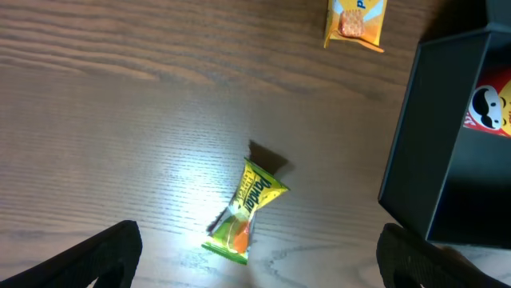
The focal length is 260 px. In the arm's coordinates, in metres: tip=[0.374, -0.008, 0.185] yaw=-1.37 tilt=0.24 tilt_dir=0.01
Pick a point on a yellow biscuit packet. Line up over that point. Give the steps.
Yellow biscuit packet: at (355, 15)
Going straight down, the gripper lands at: (248, 136)
Error right in the picture ≈ 0.096 m
Error up in the picture ≈ 0.118 m
Picture right, in the arm's axes = (cos(yaw), sin(yaw)) = (cos(-1.37), sin(-1.37)) = (0.199, -0.980)
Picture up, in the arm's axes = (-sin(yaw), cos(yaw)) = (0.980, 0.199)
Move = error right * picture right + error up * picture up = 0.096 * (0.199, -0.980) + 0.118 * (0.980, 0.199) = (0.135, -0.071) m
Goal = tip + move = (0.374, -0.008) + (0.135, -0.071) = (0.509, -0.079) m
Length of the move = sqrt(0.135^2 + (-0.071)^2) = 0.153 m
Already lined up (within 0.02 m)? 0.153 >= 0.02, so no
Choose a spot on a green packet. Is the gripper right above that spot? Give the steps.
Green packet: at (259, 188)
Going straight down, the gripper lands at: (248, 136)
Error right in the picture ≈ 0.012 m
Error up in the picture ≈ -0.046 m
Picture right, in the arm's axes = (cos(yaw), sin(yaw)) = (cos(-1.37), sin(-1.37)) = (0.199, -0.980)
Picture up, in the arm's axes = (-sin(yaw), cos(yaw)) = (0.980, 0.199)
Move = error right * picture right + error up * picture up = 0.012 * (0.199, -0.980) + (-0.046) * (0.980, 0.199) = (-0.043, -0.021) m
Goal = tip + move = (0.374, -0.008) + (-0.043, -0.021) = (0.331, -0.029) m
Length of the move = sqrt((-0.043)^2 + (-0.021)^2) = 0.048 m
Lined up (within 0.02 m)? 0.048 >= 0.02, so no
